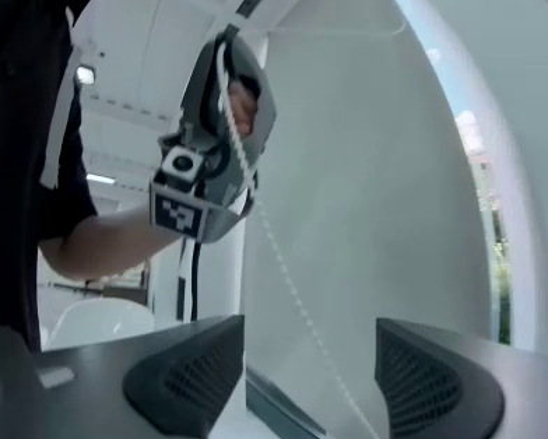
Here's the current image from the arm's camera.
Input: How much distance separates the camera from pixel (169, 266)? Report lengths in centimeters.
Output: 211.4 centimeters
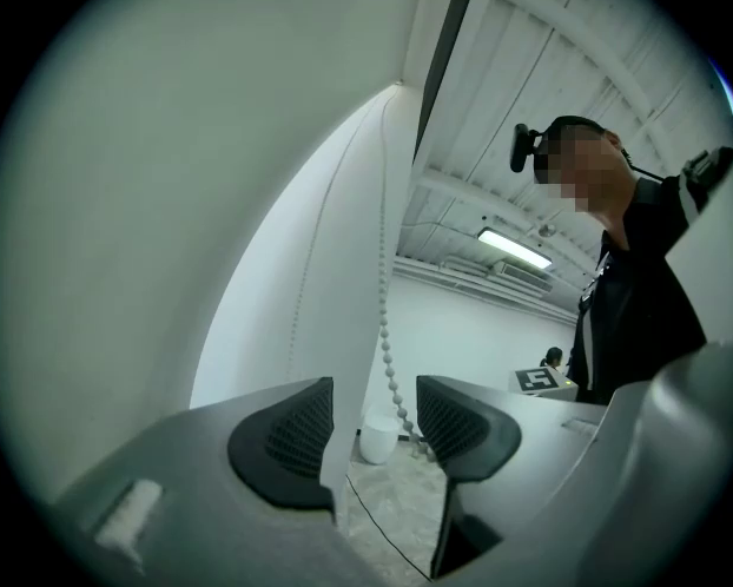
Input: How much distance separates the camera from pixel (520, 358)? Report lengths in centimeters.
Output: 258.3 centimeters
